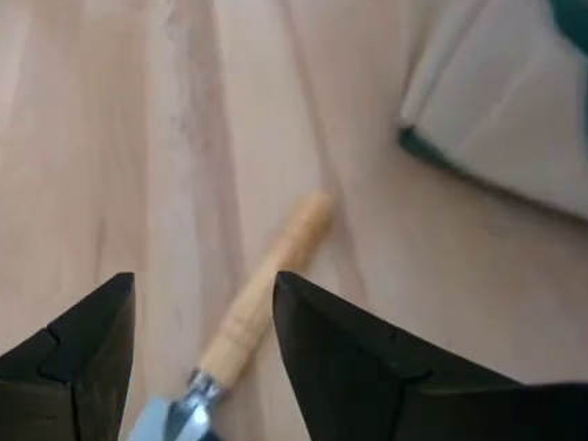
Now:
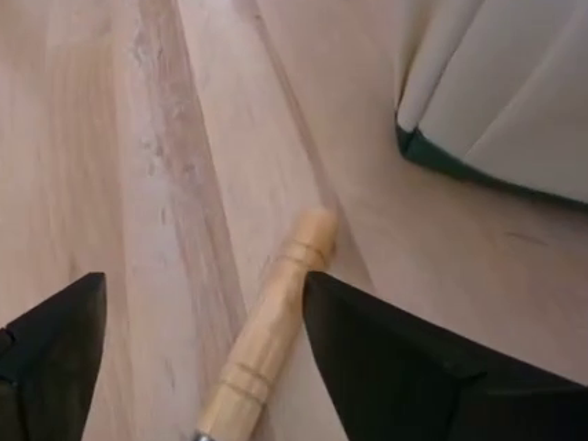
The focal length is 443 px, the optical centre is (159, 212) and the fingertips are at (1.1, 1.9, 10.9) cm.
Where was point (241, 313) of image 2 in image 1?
[242, 275]
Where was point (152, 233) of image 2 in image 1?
[171, 201]
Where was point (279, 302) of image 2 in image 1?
[273, 271]
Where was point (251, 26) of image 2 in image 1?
[277, 8]
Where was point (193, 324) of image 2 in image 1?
[200, 282]
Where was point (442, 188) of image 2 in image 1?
[431, 177]
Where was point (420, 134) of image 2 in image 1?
[416, 130]
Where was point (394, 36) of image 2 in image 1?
[401, 38]
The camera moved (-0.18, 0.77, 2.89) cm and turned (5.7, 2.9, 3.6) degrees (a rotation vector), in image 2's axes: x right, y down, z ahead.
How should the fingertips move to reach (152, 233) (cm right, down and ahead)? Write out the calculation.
Match in image 1: (171, 201)
Lens distortion: small
Without the rotation = (171, 201) rotated by (-5.7, -2.9, -3.6) degrees = (149, 245)
Parallax in y = 245 - 233 = 12 px
Pixels from centre = 245 - 212 = 33 px
Depth = (focal length * move down - pixels from centre * move ahead) / parallax = (443 * 0.77 - 33 * 2.89) / 12 = (341.11 - 95.37) / 12 = 245.74 / 12 = 20.5 cm
Right of the camera = (x - centre x) * depth / focal length = (152 - 159) * 20.5 / 443 = -0.3 cm
Down from the camera = (y - centre y) * depth / focal length = (233 - 212) * 20.5 / 443 = 1.0 cm
Offset = (right, down, depth) - fingertips = (-0.3, 1.0, 20.5) - (1.1, 1.9, 10.9) = (-1.4, -0.9, 9.6) cm
Would the fingertips close on that exact spot? no
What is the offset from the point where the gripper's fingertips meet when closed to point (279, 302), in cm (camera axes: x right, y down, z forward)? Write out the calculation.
Match in image 1: (273, 271)
Lens distortion: small
Without the rotation = (273, 271) rotated by (-5.7, -2.9, -3.6) degrees = (256, 309)
Parallax in x = 256 - 279 = -23 px
Pixels from centre = 256 - 159 = 97 px
Depth = (focal length * move right - pixels from centre * move ahead) / parallax = (443 * (-0.18) - 97 * 2.89) / (-23) = (-79.74 - 280.33) / (-23) = -360.07 / (-23) = 15.7 cm
Right of the camera = (x - centre x) * depth / focal length = (279 - 159) * 15.7 / 443 = 4.3 cm
Down from the camera = (y - centre y) * depth / focal length = (302 - 212) * 15.7 / 443 = 3.2 cm
Offset = (right, down, depth) - fingertips = (4.3, 3.2, 15.7) - (1.1, 1.9, 10.9) = (3.2, 1.3, 4.8) cm
Would the fingertips close on that exact spot? no
